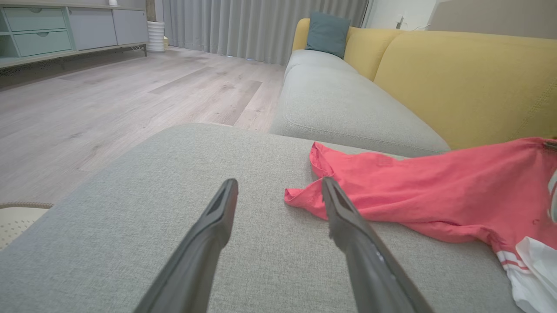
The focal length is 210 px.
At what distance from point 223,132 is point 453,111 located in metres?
0.78

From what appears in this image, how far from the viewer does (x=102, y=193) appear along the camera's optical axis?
25.4 centimetres

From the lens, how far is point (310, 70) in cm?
119.6

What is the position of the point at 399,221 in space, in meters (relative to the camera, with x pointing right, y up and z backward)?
(0.148, -0.067, -0.256)

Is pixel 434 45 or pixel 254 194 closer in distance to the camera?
pixel 254 194

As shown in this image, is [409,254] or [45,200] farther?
[45,200]

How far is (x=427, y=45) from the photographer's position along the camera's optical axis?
93.8cm

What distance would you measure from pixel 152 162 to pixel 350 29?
2833mm

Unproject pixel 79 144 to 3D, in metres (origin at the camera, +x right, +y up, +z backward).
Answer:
(-0.889, 0.098, -0.916)

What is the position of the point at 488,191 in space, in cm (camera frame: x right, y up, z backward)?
(27.8, -3.4, -27.0)

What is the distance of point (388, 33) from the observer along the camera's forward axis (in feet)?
4.75

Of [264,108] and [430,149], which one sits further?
[264,108]

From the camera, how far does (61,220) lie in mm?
217

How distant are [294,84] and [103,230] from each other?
88.9 centimetres

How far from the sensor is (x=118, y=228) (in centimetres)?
21.2

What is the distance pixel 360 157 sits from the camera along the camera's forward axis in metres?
0.35

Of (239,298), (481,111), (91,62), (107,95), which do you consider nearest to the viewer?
(239,298)

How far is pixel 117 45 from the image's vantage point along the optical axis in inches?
80.32

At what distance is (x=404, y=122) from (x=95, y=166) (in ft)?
3.74

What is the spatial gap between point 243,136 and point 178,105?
123.2 cm

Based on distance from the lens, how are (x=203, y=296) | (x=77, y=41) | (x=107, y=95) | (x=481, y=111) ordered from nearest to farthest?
(x=203, y=296), (x=481, y=111), (x=107, y=95), (x=77, y=41)

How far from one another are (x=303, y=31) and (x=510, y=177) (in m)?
2.68

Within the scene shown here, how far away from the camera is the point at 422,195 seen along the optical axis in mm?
274
